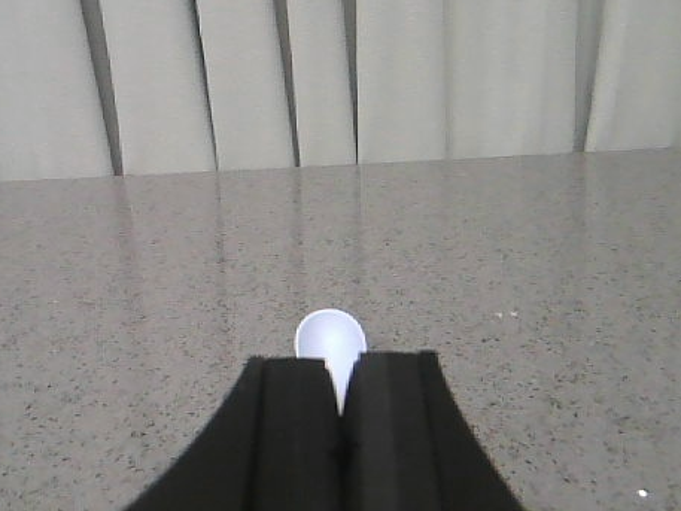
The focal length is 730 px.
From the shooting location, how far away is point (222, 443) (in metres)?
0.087

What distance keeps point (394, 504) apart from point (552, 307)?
1.239 feet

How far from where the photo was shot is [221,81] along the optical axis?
27.74 inches

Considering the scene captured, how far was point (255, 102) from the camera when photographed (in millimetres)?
716

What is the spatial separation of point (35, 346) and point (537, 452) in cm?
27.7

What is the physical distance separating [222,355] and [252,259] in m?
0.132

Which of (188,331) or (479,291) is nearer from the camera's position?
(188,331)

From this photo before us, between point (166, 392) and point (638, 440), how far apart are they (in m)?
0.220

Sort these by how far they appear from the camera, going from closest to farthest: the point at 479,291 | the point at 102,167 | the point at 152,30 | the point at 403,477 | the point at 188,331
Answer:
the point at 403,477, the point at 188,331, the point at 479,291, the point at 152,30, the point at 102,167

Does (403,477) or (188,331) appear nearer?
(403,477)

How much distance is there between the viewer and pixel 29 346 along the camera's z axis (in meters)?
0.420

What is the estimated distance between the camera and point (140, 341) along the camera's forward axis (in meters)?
0.419

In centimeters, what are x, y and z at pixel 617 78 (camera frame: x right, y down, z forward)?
(27.5, -17.6, 72.6)

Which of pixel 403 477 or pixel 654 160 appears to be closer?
pixel 403 477

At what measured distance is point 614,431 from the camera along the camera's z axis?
1.072 ft

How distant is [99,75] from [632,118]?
0.536 meters

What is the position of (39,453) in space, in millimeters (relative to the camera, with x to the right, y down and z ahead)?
(-132, 87, 329)

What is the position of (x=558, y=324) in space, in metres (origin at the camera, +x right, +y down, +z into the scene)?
(0.123, 0.039, 0.418)

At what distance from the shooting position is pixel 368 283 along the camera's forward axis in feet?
1.574

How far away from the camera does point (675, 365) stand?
14.74 inches

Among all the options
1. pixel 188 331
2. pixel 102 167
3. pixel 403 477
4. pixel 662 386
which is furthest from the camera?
pixel 102 167

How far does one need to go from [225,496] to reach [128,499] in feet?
0.800

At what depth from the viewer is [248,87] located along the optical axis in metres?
0.709
